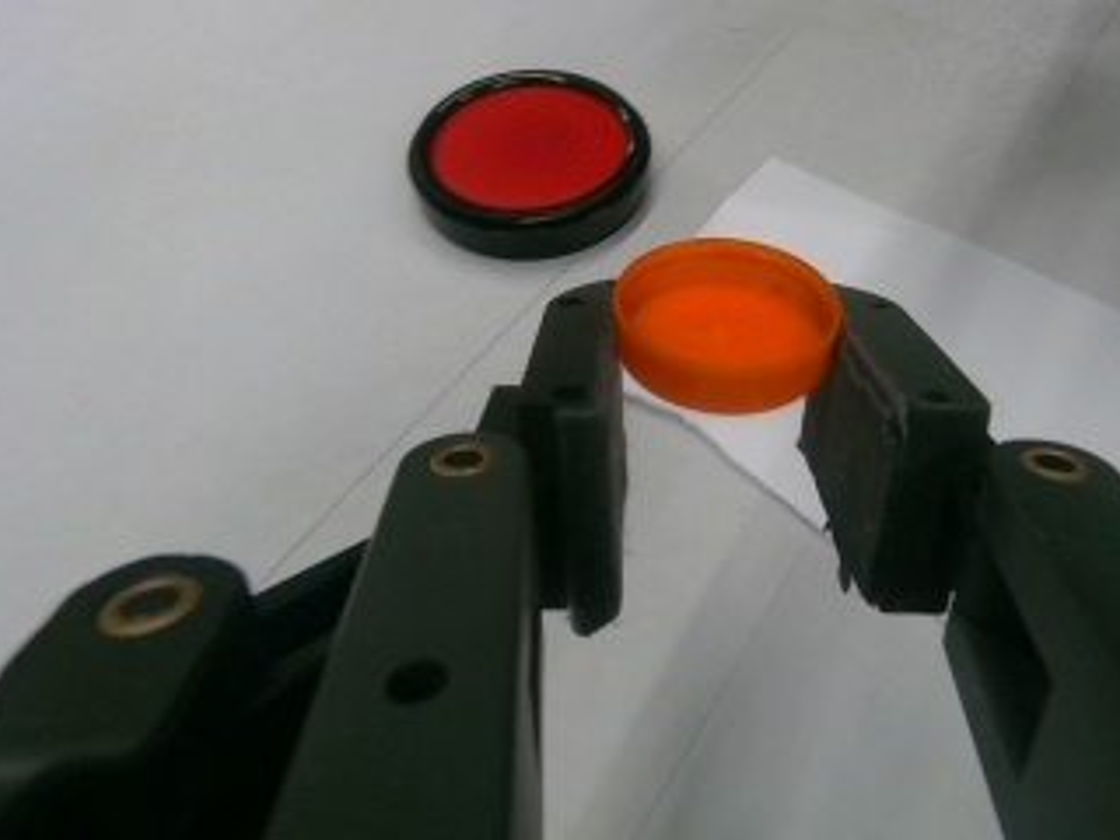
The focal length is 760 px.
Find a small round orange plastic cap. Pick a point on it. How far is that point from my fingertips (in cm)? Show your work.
Where the fingertips would meet: pixel (698, 387), depth ≈ 10.8 cm
Small round orange plastic cap: pixel (729, 323), depth ≈ 8.4 cm
Forward = object depth - fingertip depth = 8.4 - 10.8 = -2.4 cm
Right of the fingertips ≈ 0.2 cm
Down from the fingertips ≈ -0.6 cm
Straight-line distance = √(forward² + right² + down²) = √((-2.4)² + 0.2² + (-0.6)²) = 2.5 cm
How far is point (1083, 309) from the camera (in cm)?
20.2
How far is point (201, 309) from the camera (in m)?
0.20
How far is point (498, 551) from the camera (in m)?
0.06
